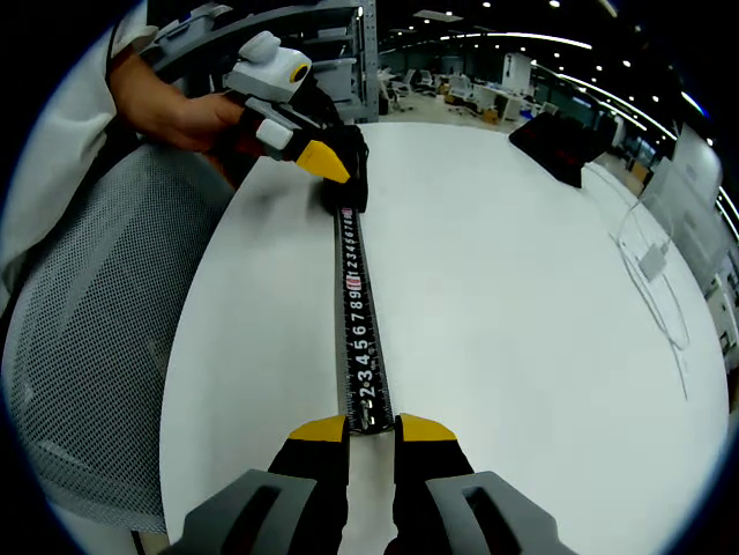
| camera range to the surface at <255, 295> | 18.9 cm |
| true distance the surface at <323, 297> to the surface at <557, 392> | 19.5 cm |
| the surface at <557, 392> depth (from camera) | 13.2 cm |
| distance camera to the surface at <515, 439> | 11.8 cm |
| camera depth of the surface at <192, 230> | 24.1 cm |
| the surface at <323, 297> camera range | 18.5 cm |
| lens-to-surface at <441, 125> distance | 47.5 cm |
| the surface at <443, 222> distance from the surface at <441, 125> | 42.1 cm |
